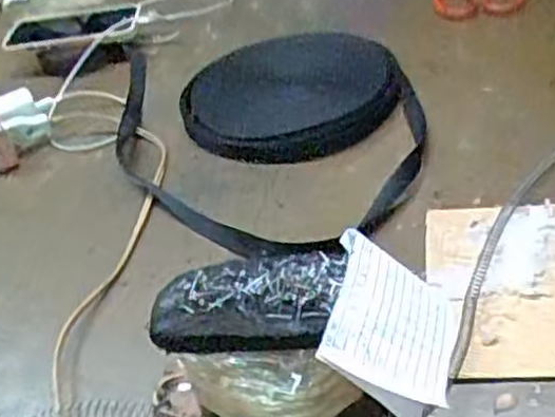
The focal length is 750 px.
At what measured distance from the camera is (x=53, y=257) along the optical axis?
2.005 ft

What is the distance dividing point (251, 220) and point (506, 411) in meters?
0.25

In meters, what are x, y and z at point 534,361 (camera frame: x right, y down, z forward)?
(0.156, 0.093, 0.442)

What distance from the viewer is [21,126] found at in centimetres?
70.6

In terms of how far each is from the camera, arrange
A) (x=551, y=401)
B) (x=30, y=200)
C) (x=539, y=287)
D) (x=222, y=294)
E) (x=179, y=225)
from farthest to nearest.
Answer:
(x=30, y=200) → (x=179, y=225) → (x=539, y=287) → (x=551, y=401) → (x=222, y=294)

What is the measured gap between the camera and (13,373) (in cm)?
51.1

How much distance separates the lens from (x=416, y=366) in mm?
326

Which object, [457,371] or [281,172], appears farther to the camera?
[281,172]

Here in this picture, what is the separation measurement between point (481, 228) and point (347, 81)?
0.788ft

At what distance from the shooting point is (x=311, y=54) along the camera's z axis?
721 mm

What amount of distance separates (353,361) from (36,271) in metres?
0.35

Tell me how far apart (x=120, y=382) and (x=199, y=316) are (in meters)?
0.16

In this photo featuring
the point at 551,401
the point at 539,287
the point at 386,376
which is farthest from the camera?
the point at 539,287

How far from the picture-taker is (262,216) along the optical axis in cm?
59.7

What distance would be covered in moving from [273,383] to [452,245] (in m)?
0.23

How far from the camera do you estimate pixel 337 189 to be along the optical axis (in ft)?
2.05

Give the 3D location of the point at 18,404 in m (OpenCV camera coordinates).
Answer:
(-0.160, 0.122, 0.488)

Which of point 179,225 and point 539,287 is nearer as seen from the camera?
point 539,287

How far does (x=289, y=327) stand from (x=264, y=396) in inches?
1.66

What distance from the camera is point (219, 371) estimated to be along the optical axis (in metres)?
0.36

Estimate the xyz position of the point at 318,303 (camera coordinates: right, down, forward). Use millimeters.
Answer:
(19, 43, 343)

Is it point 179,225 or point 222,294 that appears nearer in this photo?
point 222,294

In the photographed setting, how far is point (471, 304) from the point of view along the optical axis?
48.5cm
